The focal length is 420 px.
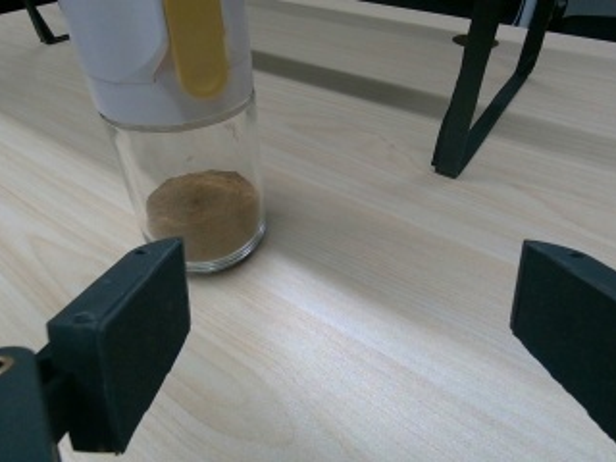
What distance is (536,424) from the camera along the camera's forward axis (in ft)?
0.535

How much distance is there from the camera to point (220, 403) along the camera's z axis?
0.172 meters

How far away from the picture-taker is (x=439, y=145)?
0.270 m

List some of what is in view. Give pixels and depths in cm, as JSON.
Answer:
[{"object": "jar", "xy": [185, 145], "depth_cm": 18.0}]

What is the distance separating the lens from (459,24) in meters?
0.520

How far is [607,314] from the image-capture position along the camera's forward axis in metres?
0.073

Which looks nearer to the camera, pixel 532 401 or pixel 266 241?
pixel 532 401

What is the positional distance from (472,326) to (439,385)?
37mm

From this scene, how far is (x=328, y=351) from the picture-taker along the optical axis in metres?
0.189

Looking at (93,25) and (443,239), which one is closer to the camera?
(93,25)

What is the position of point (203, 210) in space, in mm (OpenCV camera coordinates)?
(-50, -10, 199)

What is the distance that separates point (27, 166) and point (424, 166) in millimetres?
286

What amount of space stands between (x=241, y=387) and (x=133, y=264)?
0.114 metres

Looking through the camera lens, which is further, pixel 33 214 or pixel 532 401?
pixel 33 214

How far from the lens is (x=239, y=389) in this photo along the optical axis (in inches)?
6.94

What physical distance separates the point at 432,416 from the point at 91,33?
0.195 metres

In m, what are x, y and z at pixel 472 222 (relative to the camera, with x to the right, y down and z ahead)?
(0.100, -0.005, 0.252)

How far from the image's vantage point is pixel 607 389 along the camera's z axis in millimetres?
74
